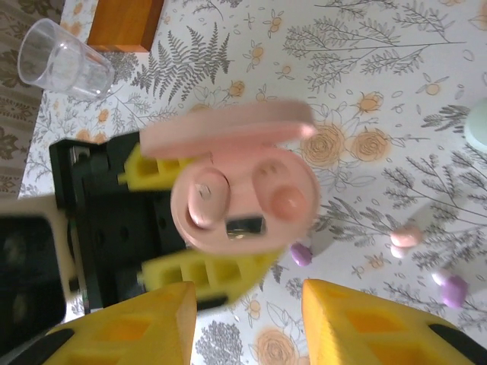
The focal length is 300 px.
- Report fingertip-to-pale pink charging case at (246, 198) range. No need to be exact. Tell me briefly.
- roughly 37 mm
